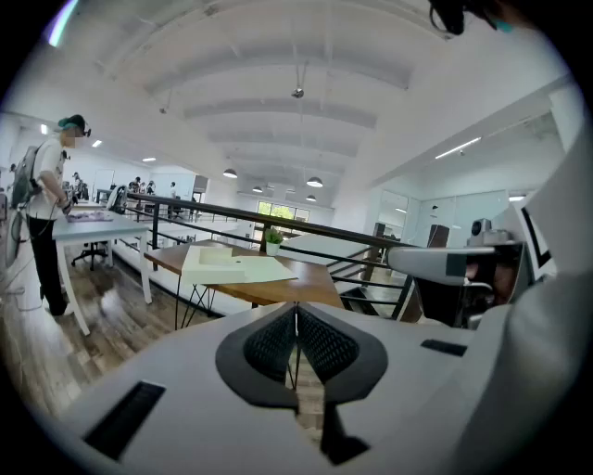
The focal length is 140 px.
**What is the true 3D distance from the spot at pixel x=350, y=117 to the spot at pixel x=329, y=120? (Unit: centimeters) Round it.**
50

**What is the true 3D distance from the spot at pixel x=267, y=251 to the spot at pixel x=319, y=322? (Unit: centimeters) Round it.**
95

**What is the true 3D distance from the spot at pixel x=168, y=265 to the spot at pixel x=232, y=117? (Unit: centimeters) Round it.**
400

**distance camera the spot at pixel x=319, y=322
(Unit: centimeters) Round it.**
8

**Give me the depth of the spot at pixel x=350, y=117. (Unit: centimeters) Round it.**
247

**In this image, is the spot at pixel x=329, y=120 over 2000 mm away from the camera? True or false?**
True

